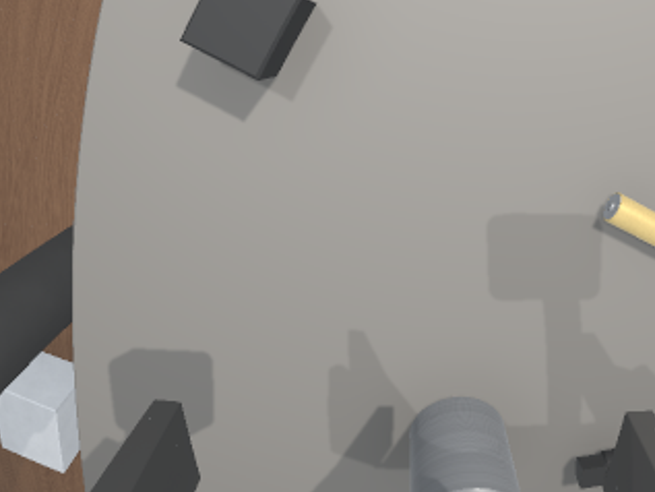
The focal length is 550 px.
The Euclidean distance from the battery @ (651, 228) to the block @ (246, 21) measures 18.8 centimeters.
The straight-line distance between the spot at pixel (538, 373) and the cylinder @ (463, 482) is 7.9 centimeters.
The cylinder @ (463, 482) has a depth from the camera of 21.0 centimeters.
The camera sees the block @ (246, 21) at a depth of 18.6 centimeters.
